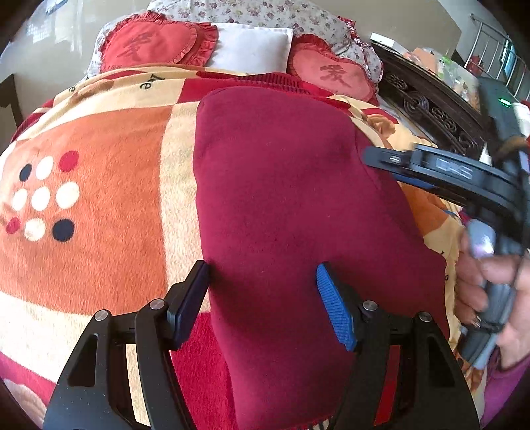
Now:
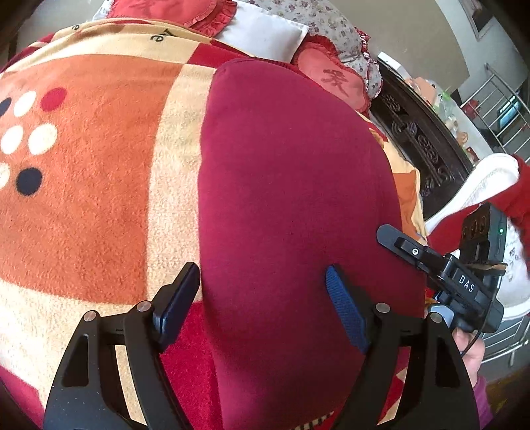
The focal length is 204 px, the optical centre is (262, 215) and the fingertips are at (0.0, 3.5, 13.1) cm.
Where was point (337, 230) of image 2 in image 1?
[328, 227]
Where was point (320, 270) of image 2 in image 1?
[312, 271]
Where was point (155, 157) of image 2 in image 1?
[162, 195]
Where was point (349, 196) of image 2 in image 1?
[337, 192]
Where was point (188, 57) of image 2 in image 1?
[177, 96]
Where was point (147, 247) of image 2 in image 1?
[166, 270]
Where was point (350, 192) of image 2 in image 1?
[337, 188]
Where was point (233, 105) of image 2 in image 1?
[216, 135]
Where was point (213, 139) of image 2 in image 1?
[203, 168]
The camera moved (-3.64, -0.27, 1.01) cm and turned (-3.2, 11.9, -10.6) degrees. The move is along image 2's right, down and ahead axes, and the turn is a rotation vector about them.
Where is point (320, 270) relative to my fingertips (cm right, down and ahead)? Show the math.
In image 1: (312, 271)
Lens distortion: small
Corrected for the turn = (312, 271) rotated by (3.2, -11.9, 10.6) degrees = (259, 262)
Parallax in x = 259 − 320 = -61 px
Pixels from centre = 259 − 262 = -3 px
Depth = (focal length × move right − pixels from centre × move ahead) / parallax = (204 × (-3.64) − (-3) × 1.01) / (-61) = (-742.56 − (-3.03)) / (-61) = -739.53 / (-61) = 12.1 cm
Right of the camera ≈ 3.7 cm
Down from the camera ≈ 3.4 cm
Offset = (right, down, depth) − fingertips = (3.7, 3.4, 12.1) − (0.0, 3.5, 13.1) = (3.7, -0.1, -1.0) cm
Between the fingers? maybe
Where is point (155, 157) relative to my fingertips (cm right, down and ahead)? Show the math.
In image 1: (162, 195)
Lens distortion: large, but it has little effect on this depth
Corrected for the turn = (162, 195) rotated by (3.2, -11.9, 10.6) degrees = (109, 155)
Parallax in x = 109 − 155 = -46 px
Pixels from centre = 109 − 262 = -153 px
Depth = (focal length × move right − pixels from centre × move ahead) / parallax = (204 × (-3.64) − (-153) × 1.01) / (-46) = (-742.56 − (-154.53)) / (-46) = -588.03 / (-46) = 12.8 cm
Right of the camera ≈ -7.6 cm
Down from the camera ≈ -4.2 cm
Offset = (right, down, depth) − fingertips = (-7.6, -4.2, 12.8) − (0.0, 3.5, 13.1) = (-7.6, -7.7, -0.3) cm
Between the fingers? no
